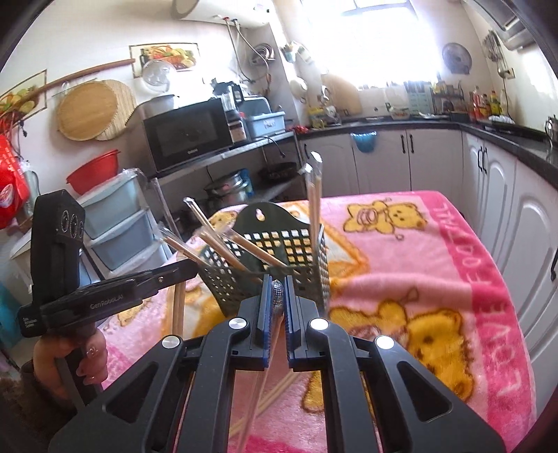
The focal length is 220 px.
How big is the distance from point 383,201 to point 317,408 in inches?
21.47

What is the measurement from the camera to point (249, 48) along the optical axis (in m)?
1.43

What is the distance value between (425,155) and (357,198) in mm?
969

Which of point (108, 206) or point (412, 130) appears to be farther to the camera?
point (412, 130)

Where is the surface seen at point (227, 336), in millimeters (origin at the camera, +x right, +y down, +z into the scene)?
(-18, 40, 71)

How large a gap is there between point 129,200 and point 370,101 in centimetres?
199.9

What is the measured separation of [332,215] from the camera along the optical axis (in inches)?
22.22

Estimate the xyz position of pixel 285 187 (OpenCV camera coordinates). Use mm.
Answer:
(61, -294, 1492)

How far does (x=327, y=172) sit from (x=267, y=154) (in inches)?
22.58

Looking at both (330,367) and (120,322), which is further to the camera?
(120,322)

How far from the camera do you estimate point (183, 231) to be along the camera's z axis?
1.13 m

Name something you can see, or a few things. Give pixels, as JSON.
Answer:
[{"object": "kitchen cabinets", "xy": [505, 195]}]

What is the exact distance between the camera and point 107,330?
0.34m

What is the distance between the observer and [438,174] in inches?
43.70

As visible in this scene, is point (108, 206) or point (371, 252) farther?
point (108, 206)

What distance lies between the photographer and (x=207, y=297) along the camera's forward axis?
0.39 meters

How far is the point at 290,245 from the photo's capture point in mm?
312

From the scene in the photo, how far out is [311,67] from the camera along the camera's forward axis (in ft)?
5.43
